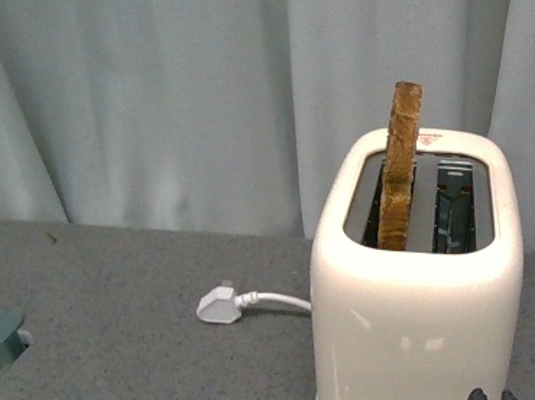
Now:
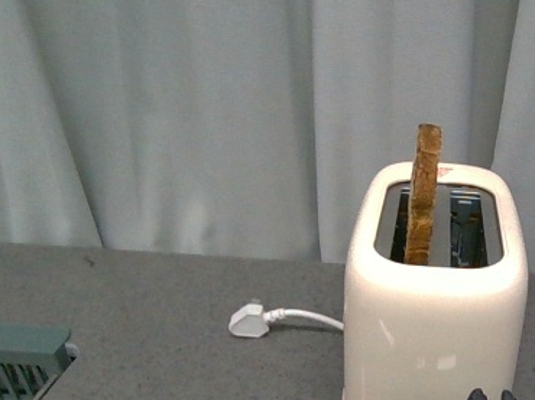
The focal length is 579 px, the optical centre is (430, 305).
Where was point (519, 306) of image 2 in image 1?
[513, 294]
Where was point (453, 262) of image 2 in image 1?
[438, 243]
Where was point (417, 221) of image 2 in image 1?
[391, 198]
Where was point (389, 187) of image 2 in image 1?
[367, 157]
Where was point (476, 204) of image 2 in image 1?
[467, 176]
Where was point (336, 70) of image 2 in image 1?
[313, 23]
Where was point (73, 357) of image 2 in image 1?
[26, 345]
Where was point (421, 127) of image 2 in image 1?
[398, 86]
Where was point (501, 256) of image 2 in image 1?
[491, 238]
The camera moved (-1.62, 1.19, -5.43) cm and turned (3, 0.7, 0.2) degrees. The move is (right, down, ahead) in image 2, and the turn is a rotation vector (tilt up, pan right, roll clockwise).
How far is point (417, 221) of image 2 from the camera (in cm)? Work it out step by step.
In image 1: (391, 198)
Lens distortion: small
Without the rotation = (391, 198) rotated by (-3, -0.7, -0.2) degrees = (384, 229)
Disparity in x = 384 - 417 = -33 px
Pixels from centre = 384 - 430 = -46 px
Depth = (focal length * move right - pixels from centre * move ahead) / disparity = (579 * (-1.62) - (-46) * (-5.43)) / (-33) = (-937.98 - 249.78) / (-33) = -1187.76 / (-33) = 36.0 cm
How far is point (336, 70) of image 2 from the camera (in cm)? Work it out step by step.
In image 1: (313, 23)
Lens distortion: small
Without the rotation = (313, 23) rotated by (-3, -0.7, -0.2) degrees = (308, 59)
Disparity in x = 308 - 336 = -28 px
Pixels from centre = 308 - 430 = -122 px
Depth = (focal length * move right - pixels from centre * move ahead) / disparity = (579 * (-1.62) - (-122) * (-5.43)) / (-28) = (-937.98 - 662.46) / (-28) = -1600.44 / (-28) = 57.2 cm
